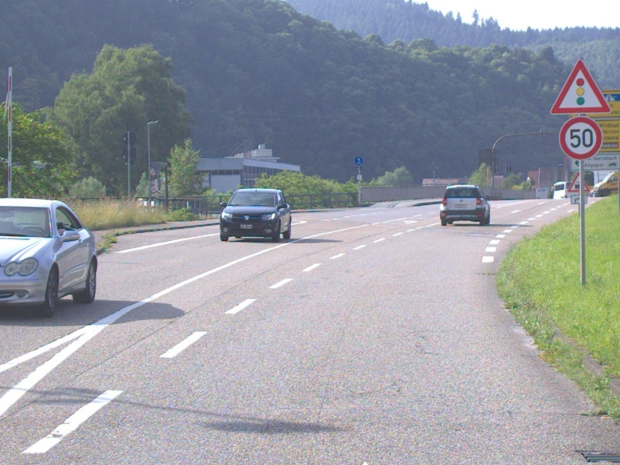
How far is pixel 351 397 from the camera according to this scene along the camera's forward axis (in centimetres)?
1218

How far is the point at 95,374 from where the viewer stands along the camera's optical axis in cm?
1346

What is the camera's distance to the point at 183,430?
10.6 meters

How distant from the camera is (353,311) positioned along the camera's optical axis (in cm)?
2068

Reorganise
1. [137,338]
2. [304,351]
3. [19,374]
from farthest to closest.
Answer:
[137,338] > [304,351] > [19,374]

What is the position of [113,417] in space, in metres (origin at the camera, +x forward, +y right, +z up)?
(11.19, -1.24, -1.17)

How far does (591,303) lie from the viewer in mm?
19469

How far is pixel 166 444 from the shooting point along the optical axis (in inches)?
397

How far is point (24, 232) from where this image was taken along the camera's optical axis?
850 inches

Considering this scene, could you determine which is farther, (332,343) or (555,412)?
(332,343)

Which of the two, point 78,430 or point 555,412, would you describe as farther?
point 555,412

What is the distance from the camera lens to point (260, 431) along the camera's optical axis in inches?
418

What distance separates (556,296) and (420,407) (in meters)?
10.2

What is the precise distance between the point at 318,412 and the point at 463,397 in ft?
4.71

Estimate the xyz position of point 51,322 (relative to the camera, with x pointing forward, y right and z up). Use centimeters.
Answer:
(1866, -272, -94)

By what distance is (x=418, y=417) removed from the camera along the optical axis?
11.3 meters

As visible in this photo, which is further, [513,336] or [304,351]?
[513,336]

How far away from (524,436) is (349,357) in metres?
4.71

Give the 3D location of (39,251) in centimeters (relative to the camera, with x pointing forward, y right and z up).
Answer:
(2121, -323, -22)

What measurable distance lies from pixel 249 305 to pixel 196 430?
1080cm

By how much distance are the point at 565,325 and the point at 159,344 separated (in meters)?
4.49

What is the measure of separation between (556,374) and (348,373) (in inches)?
66.1

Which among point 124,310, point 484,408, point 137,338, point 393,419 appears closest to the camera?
point 393,419
